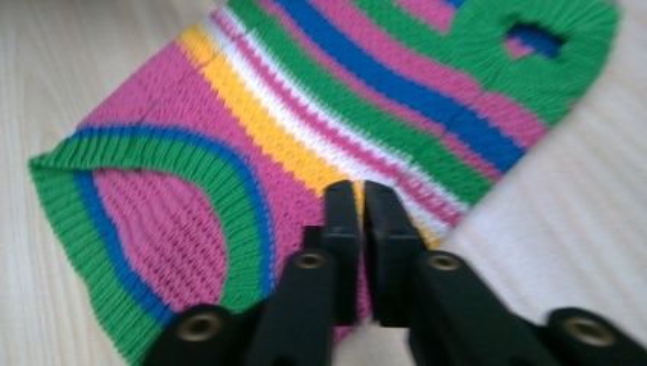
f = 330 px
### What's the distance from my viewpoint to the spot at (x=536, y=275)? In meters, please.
~0.124 meters.

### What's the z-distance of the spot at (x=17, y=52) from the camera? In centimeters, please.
~19.9 centimeters.

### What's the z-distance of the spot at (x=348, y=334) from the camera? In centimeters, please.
~12.3 centimeters.

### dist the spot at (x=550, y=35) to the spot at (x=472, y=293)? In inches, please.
~5.9 inches.

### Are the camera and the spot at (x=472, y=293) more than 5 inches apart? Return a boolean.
False

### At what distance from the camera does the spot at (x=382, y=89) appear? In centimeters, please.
~14.6 centimeters.

